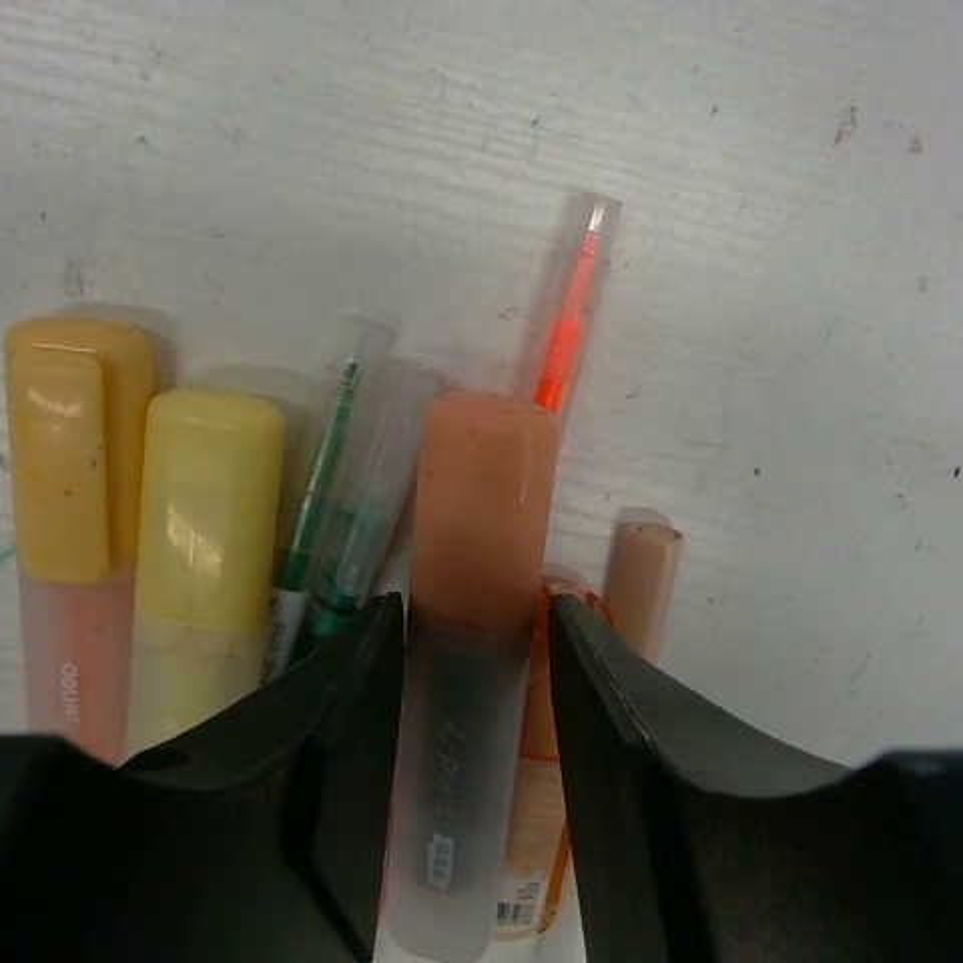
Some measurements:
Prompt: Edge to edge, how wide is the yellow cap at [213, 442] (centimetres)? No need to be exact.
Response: 2 centimetres

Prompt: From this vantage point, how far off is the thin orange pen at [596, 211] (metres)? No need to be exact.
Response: 0.15 metres

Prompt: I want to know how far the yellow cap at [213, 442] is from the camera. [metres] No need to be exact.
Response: 0.13 metres

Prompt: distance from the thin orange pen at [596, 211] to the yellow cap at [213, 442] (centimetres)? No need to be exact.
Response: 8 centimetres

